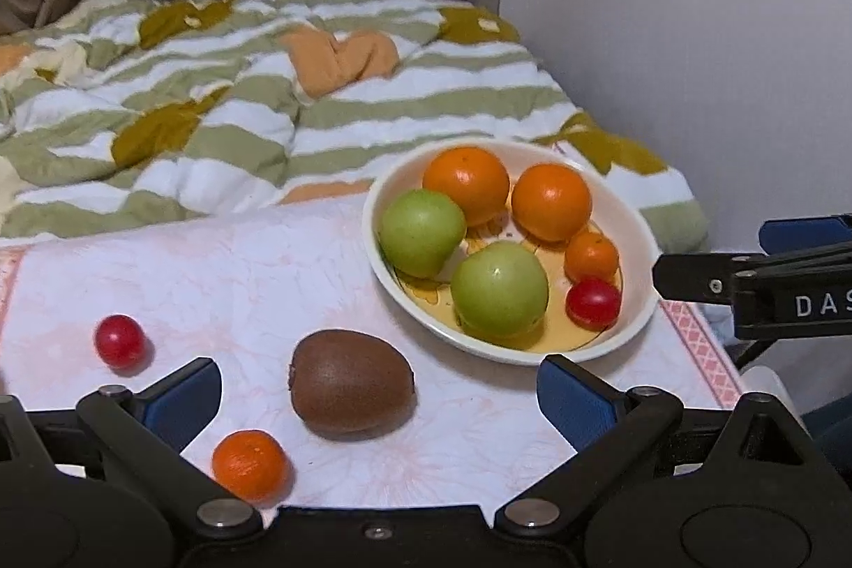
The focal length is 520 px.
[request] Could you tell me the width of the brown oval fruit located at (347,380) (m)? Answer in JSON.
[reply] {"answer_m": 0.062}
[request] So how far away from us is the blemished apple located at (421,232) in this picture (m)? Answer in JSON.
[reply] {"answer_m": 0.300}
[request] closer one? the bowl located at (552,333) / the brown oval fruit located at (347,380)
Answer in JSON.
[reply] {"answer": "brown oval fruit"}
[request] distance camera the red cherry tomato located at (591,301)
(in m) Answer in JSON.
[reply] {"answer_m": 0.296}
